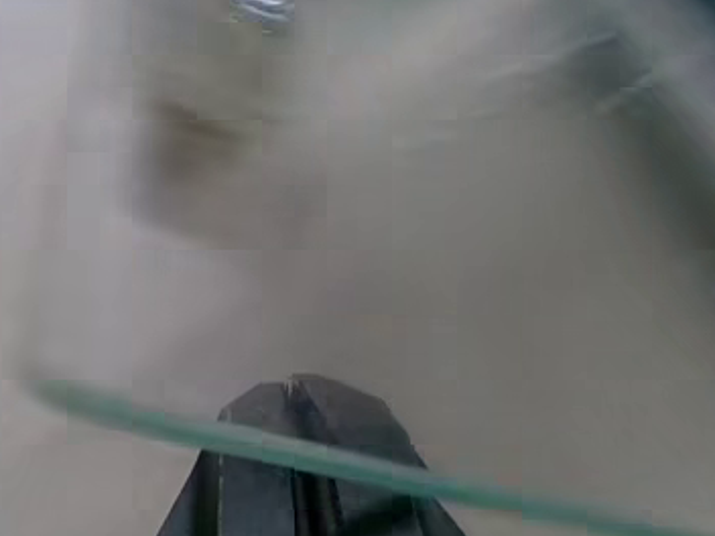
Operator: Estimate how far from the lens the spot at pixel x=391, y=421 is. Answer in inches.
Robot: approximately 3.2 inches
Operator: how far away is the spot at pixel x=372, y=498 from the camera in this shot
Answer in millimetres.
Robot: approximately 68 millimetres
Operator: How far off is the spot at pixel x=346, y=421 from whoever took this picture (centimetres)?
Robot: approximately 7.7 centimetres
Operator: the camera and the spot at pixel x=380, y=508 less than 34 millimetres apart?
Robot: nope
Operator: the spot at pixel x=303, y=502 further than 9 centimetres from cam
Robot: nope
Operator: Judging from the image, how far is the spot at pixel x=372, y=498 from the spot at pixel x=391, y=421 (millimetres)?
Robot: approximately 13 millimetres
